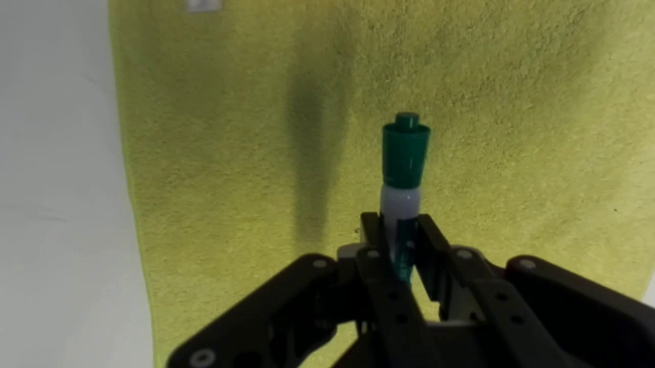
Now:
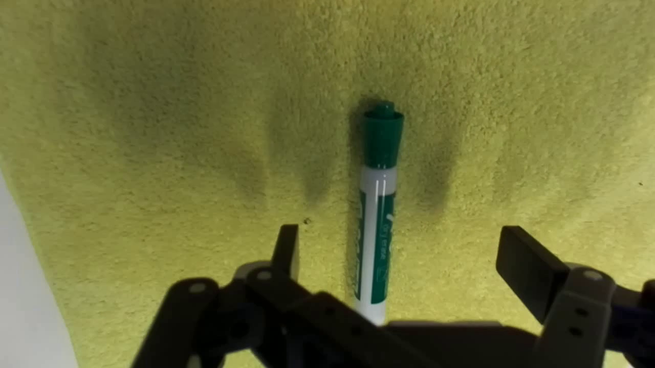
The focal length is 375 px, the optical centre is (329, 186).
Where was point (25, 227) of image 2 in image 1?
[135, 228]
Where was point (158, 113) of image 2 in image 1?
[255, 144]
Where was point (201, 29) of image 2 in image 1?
[296, 86]
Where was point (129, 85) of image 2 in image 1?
[237, 123]
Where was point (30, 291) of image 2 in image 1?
[128, 281]
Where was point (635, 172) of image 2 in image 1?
[611, 201]
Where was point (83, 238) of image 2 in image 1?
[180, 239]
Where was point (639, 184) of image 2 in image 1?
[615, 210]
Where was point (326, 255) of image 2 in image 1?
hidden
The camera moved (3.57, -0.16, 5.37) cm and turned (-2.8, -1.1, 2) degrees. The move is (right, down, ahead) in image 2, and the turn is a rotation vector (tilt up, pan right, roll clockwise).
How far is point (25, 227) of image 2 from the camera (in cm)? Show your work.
Match in image 1: (135, 228)
Lens distortion: small
Without the rotation = (135, 228) rotated by (2.8, 1.1, -2) degrees = (146, 216)
Parallax in x = 146 - 25 = 121 px
Pixels from centre = 146 - 329 = -183 px
Depth = (focal length * move right - pixels from centre * move ahead) / parallax = (375 * 3.57 - (-183) * 5.37) / 121 = (1338.75 - (-982.71)) / 121 = 2321.46 / 121 = 19.2 cm
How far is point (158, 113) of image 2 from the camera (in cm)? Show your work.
Match in image 1: (255, 144)
Lens distortion: small
Without the rotation = (255, 144) rotated by (2.8, 1.1, -2) degrees = (260, 128)
Parallax in x = 260 - 158 = 102 px
Pixels from centre = 260 - 329 = -69 px
Depth = (focal length * move right - pixels from centre * move ahead) / parallax = (375 * 3.57 - (-69) * 5.37) / 102 = (1338.75 - (-370.53)) / 102 = 1709.28 / 102 = 16.8 cm
